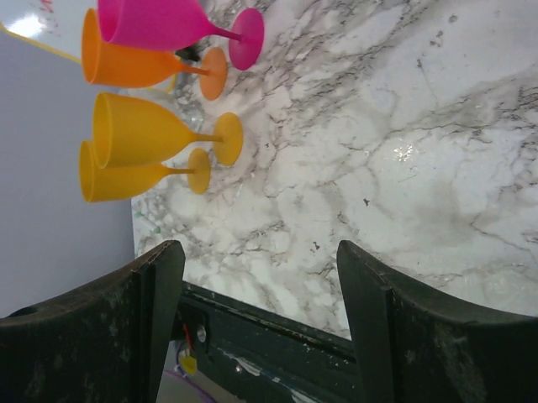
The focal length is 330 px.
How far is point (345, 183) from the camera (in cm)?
32.3
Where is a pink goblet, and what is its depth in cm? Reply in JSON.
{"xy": [146, 24], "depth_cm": 31.3}
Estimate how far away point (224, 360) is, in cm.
51.1
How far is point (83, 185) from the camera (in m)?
0.46
